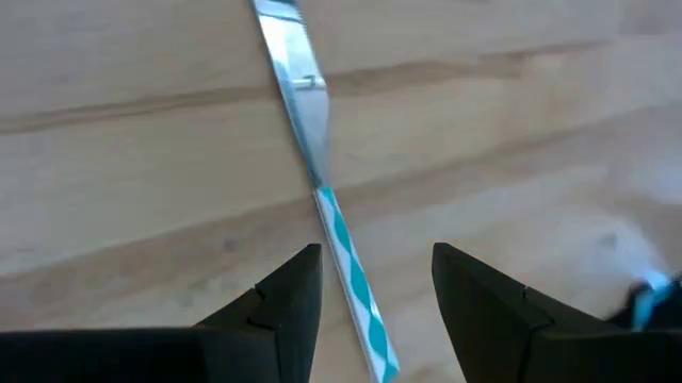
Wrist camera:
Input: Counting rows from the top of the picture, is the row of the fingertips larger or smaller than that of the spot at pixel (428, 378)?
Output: Smaller.
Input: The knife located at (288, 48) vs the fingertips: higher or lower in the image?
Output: Higher.
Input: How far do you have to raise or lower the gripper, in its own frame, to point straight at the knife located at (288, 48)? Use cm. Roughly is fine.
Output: Up: 6cm.
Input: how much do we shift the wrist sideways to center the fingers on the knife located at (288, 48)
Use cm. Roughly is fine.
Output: Left: 3cm.
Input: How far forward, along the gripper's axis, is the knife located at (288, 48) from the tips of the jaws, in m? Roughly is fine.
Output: ~0.04m.
